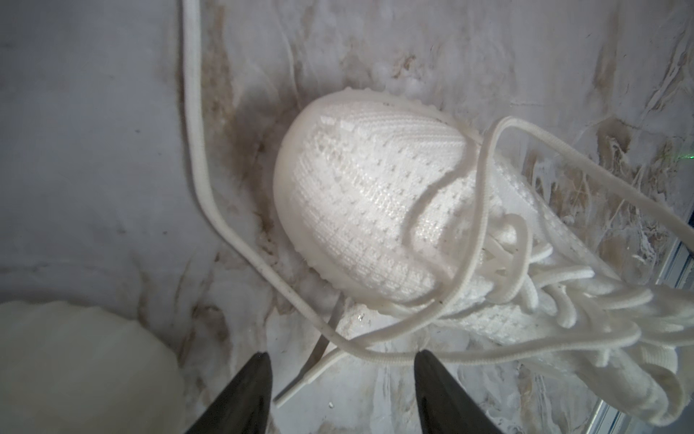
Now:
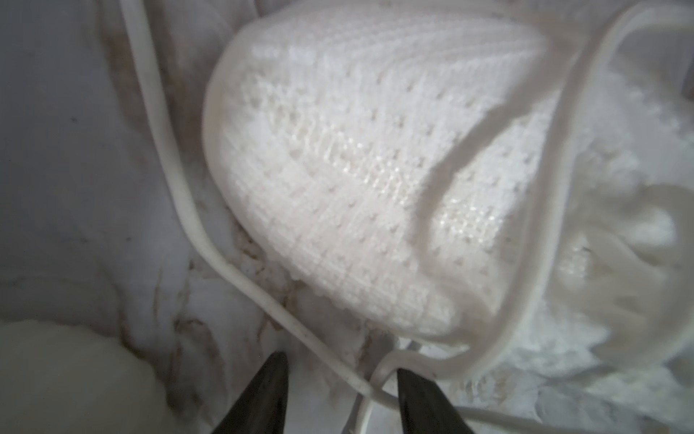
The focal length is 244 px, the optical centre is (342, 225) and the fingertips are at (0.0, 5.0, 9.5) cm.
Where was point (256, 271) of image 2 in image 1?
[270, 264]
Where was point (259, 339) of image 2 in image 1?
[265, 323]
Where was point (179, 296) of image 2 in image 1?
[201, 284]
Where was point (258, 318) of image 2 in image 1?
[267, 303]
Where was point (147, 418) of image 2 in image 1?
[162, 397]
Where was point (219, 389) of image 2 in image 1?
[223, 372]
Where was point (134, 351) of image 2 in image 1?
[153, 333]
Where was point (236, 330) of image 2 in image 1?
[247, 315]
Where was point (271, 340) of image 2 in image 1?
[275, 325]
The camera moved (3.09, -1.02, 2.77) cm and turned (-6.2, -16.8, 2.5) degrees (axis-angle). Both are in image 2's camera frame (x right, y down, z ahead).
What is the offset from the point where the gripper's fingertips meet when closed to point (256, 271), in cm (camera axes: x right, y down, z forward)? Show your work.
In image 1: (270, 264)
Lens distortion: small
With the camera's turn undone = (270, 264) rotated by (6.2, 16.8, -2.5) degrees = (345, 238)
Shift in x = 345 - 256 = 89 px
Pixels from centre = 345 - 342 = 3 px
Depth = (focal length · move right - pixels from centre · move ahead) / shift = (244 · 3.09 - 3 · 2.77) / 89 = (753.96 - 8.31) / 89 = 745.65 / 89 = 8.4 cm
Right of the camera = (x - centre x) · depth / focal length = (256 - 342) · 8.4 / 244 = -3.0 cm
Down from the camera = (y - centre y) · depth / focal length = (271 - 225) · 8.4 / 244 = 1.6 cm
From the fingertips = (right, down, depth) - fingertips = (-3.0, 1.6, 8.4) - (0.0, 5.0, 9.5) = (-3.0, -3.4, -1.1) cm
Is that point where the fingertips would close? no
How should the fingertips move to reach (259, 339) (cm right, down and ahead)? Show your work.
In image 1: (265, 323)
Lens distortion: small
With the camera's turn undone = (265, 323) rotated by (6.2, 16.8, -2.5) degrees = (344, 291)
Shift in x = 344 - 259 = 85 px
Pixels from centre = 344 - 342 = 2 px
Depth = (focal length · move right - pixels from centre · move ahead) / shift = (244 · 3.09 - 2 · 2.77) / 85 = (753.96 - 5.54) / 85 = 748.42 / 85 = 8.8 cm
Right of the camera ≈ -3.0 cm
Down from the camera ≈ 3.8 cm
From the fingertips = (right, down, depth) - fingertips = (-3.0, 3.8, 8.8) - (0.0, 5.0, 9.5) = (-3.0, -1.2, -0.7) cm
Is that point where the fingertips would close? maybe
